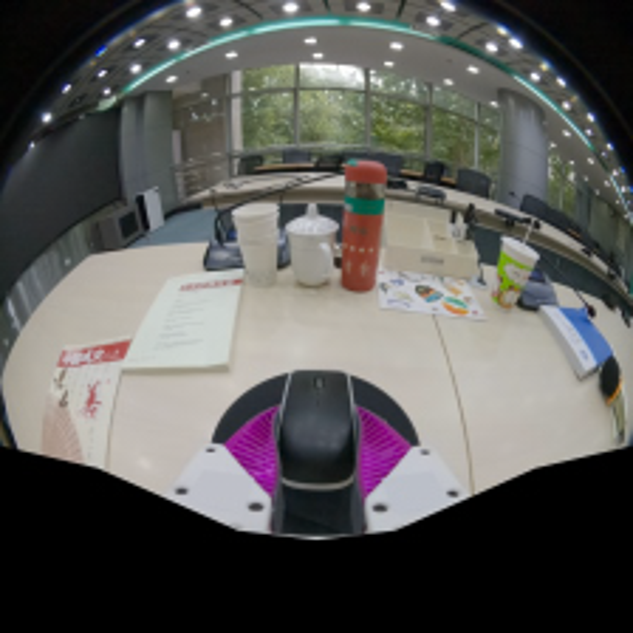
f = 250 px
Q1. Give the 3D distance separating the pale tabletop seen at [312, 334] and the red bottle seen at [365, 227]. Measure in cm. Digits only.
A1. 18.5

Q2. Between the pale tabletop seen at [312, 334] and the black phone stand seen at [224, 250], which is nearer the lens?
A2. pale tabletop

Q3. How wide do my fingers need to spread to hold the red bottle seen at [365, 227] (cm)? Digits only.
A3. 5.8

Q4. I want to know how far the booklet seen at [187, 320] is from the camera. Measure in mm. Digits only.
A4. 358

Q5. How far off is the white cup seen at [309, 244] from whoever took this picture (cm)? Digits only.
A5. 38.5

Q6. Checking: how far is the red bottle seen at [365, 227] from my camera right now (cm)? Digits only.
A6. 36.5

